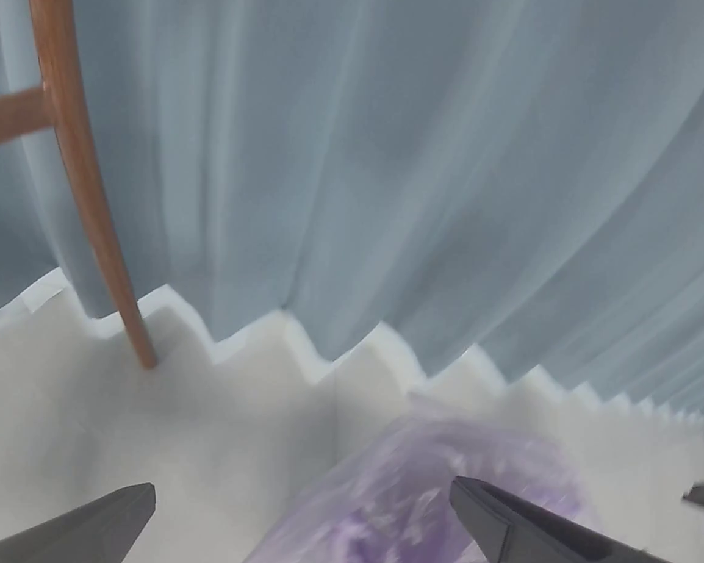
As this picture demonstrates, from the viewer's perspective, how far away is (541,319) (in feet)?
1.715

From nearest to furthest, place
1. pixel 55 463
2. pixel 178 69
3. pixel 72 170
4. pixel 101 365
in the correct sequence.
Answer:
pixel 72 170
pixel 178 69
pixel 55 463
pixel 101 365

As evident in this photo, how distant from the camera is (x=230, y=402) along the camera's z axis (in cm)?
42.3

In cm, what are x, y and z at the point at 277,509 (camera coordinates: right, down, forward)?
(-9.1, 29.9, 34.3)

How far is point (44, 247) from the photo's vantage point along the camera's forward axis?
37.0 centimetres

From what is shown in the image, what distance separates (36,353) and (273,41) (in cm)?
53.4

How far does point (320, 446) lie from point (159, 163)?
1.423 ft

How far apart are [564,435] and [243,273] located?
2.543 ft

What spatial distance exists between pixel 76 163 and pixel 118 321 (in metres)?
0.375

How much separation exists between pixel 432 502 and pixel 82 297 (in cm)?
49.6

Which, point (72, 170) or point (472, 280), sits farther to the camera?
point (472, 280)

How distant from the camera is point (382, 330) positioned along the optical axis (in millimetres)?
558

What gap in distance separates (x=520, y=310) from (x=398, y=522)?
476 millimetres

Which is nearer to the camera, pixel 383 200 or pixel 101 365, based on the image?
pixel 383 200

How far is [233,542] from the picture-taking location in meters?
0.291

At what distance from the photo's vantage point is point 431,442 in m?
0.231

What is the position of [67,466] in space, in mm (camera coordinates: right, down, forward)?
(-364, 231, 259)

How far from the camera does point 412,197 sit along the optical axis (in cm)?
28.4

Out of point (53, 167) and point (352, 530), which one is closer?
point (352, 530)

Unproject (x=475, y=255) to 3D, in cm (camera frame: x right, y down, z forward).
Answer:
(16.0, -3.5, 40.7)

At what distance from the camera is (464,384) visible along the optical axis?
0.639 m

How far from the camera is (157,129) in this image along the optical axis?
0.263 m

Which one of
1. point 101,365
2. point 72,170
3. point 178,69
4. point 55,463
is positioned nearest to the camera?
point 72,170
